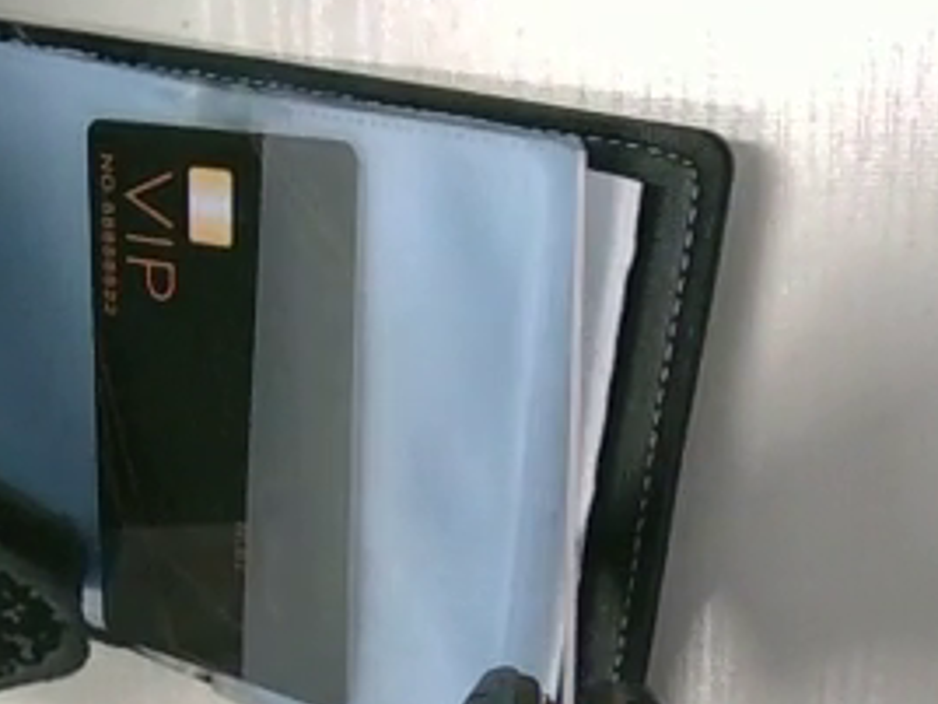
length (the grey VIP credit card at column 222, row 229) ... 3.3 in
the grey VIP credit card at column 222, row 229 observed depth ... 8.0 in
